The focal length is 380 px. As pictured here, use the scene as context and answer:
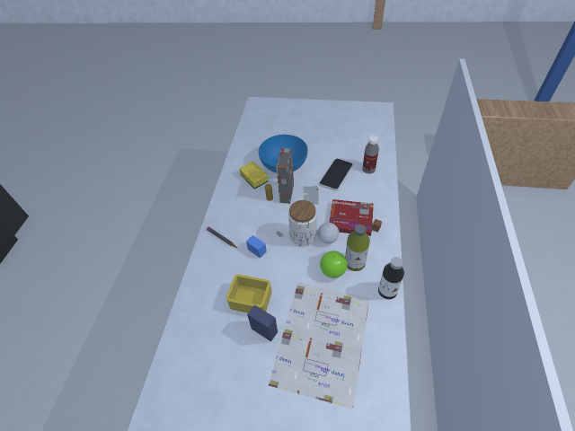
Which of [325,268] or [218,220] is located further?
[218,220]

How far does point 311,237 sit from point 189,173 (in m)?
1.37

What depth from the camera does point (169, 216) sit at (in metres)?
2.12

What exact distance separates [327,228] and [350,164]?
1.190 ft

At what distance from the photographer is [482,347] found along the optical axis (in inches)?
41.35

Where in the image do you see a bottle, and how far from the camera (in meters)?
(357, 249), 1.053 meters

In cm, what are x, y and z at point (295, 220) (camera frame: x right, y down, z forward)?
(2.2, 1.4, 111.7)

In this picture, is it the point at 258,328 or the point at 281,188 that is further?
the point at 281,188

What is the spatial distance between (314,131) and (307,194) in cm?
35.3

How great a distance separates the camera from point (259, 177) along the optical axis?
1.36 metres

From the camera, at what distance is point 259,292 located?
110.8 centimetres

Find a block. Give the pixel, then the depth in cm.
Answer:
(256, 246), 116.1 cm

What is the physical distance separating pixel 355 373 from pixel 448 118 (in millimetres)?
1127

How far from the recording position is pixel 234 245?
1211mm

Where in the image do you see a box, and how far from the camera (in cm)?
(351, 215), 124.8 cm

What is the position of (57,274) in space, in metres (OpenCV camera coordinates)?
(-1.150, 0.294, 1.909)

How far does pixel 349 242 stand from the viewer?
1.06m

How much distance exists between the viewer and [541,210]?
201.7cm

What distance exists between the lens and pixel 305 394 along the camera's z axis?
0.93 m

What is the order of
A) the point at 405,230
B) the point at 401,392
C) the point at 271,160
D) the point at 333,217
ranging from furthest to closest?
the point at 405,230 > the point at 271,160 > the point at 333,217 > the point at 401,392

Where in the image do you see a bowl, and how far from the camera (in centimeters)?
(273, 150), 146.9 centimeters
